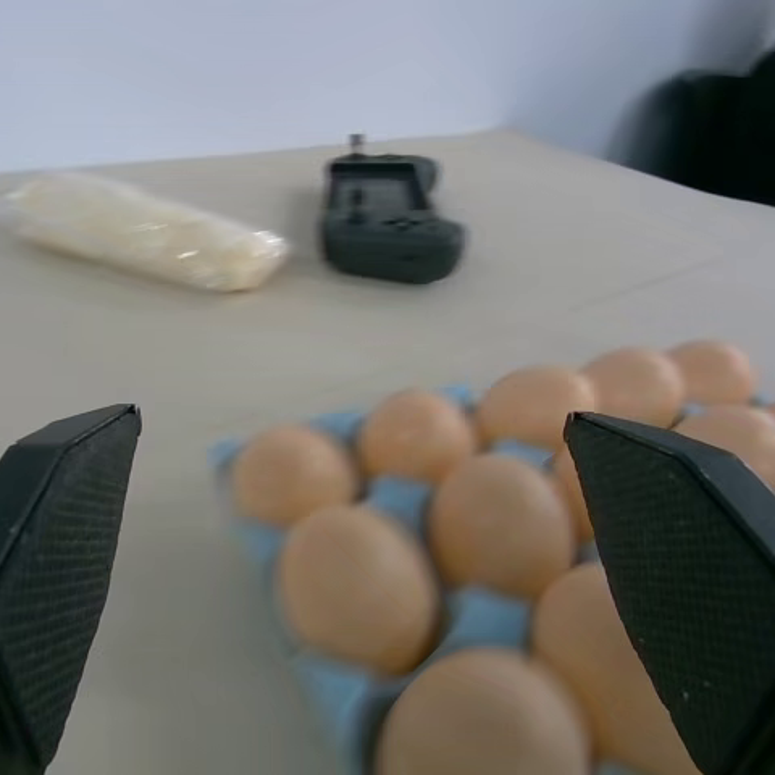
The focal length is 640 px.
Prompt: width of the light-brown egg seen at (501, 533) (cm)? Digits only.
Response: 3.9

